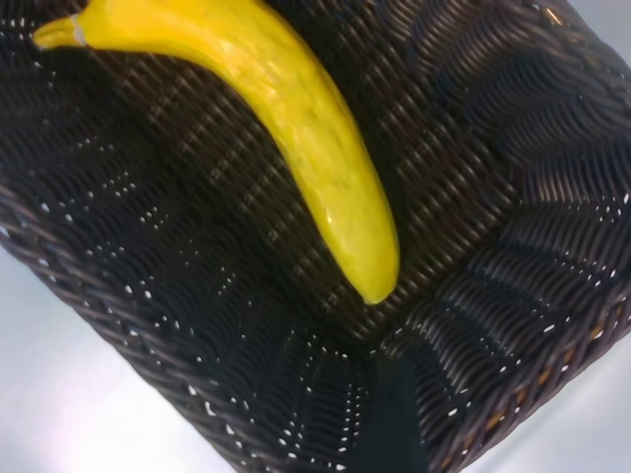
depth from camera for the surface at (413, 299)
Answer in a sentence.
The camera sees the surface at (413, 299) at a depth of 32.4cm.

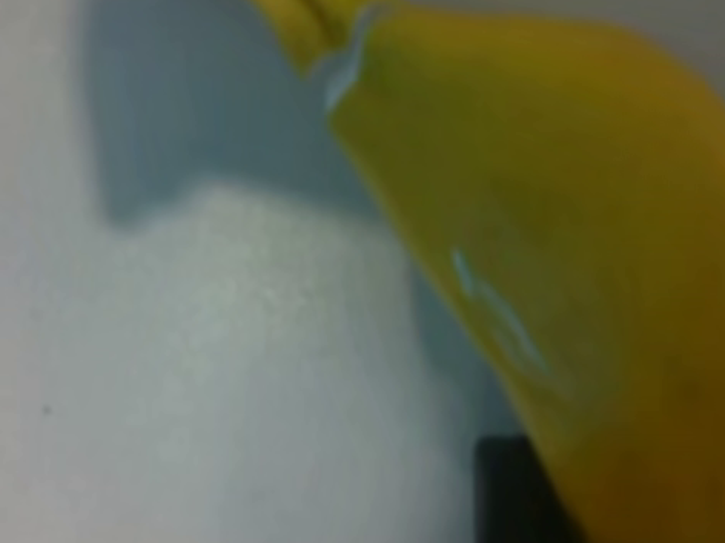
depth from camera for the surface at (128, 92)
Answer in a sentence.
The camera sees the surface at (128, 92) at a depth of 13.5cm.

